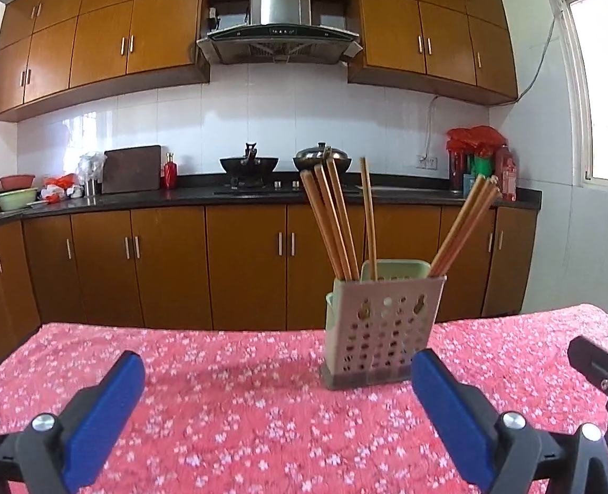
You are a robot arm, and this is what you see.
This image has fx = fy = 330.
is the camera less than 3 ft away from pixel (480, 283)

No.

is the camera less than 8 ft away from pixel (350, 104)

Yes.

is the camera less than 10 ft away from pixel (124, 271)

Yes.

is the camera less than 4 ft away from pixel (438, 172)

No.

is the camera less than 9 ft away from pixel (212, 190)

Yes.

